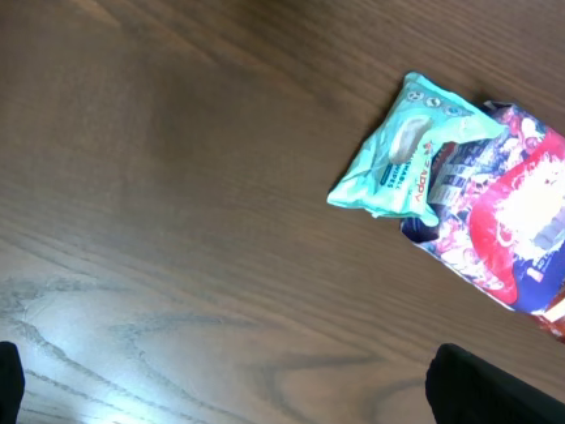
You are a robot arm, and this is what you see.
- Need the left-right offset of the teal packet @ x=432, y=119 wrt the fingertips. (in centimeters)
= right by 15.1
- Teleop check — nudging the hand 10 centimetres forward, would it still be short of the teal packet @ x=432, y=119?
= Yep
